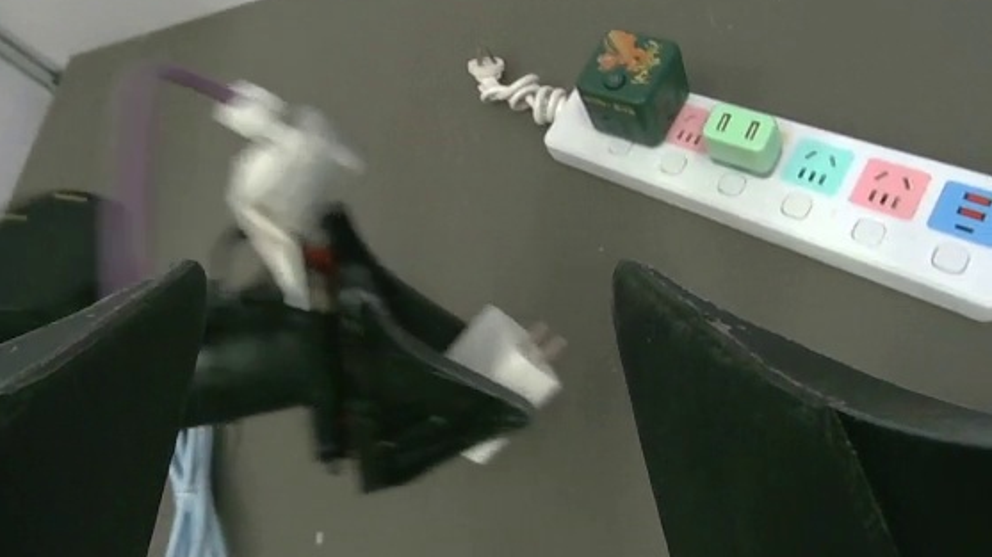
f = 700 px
which direction does the white power strip need to be dragged to reach the dark green cube adapter, right or left? -> left
Hey, if I nudge the gripper 15 centimeters forward, are the fingertips going to end up past the light green plug? -> no
Judging by the picture, is the light green plug right of the gripper or left of it? -> right
Toward the dark green cube adapter, does the white power strip need to move up or down in the image? -> up
